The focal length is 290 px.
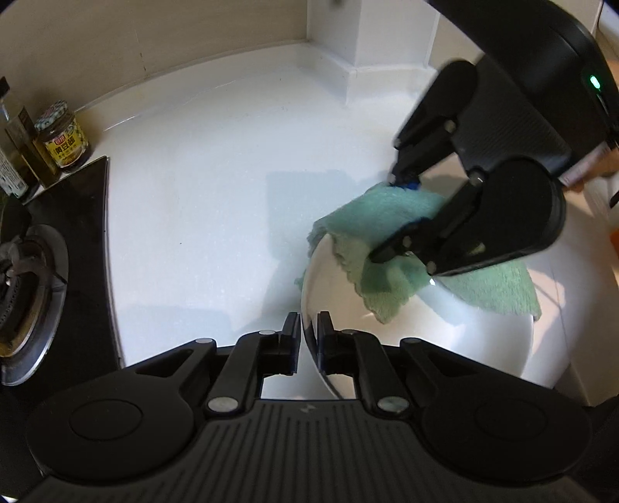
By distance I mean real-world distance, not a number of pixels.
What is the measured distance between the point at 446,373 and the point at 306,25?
0.522 meters

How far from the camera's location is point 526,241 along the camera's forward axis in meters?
0.086

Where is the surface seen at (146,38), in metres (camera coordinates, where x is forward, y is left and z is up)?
(0.280, 0.239, 0.314)

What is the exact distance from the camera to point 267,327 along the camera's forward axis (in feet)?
0.678

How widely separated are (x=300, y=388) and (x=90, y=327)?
0.186 m

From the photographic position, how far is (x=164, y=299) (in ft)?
0.698

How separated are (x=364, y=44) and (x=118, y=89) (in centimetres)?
36.8

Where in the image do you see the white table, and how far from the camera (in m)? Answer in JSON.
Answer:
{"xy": [193, 216], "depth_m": 0.256}

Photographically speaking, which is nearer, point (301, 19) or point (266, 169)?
point (266, 169)

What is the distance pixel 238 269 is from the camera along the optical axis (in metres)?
0.230

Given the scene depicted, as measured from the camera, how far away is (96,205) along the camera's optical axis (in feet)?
0.847

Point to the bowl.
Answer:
(445, 341)

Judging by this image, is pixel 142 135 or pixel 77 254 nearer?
pixel 77 254

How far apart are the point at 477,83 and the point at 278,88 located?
13.65 inches

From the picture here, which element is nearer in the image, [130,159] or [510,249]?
[510,249]

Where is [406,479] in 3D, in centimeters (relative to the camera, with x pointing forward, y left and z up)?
(3.6, -1.6, -3.9)

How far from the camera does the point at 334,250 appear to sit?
0.185m

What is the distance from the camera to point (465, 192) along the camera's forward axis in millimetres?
117

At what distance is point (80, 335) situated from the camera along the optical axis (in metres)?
0.184

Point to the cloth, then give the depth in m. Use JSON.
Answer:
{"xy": [389, 214], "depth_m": 0.176}
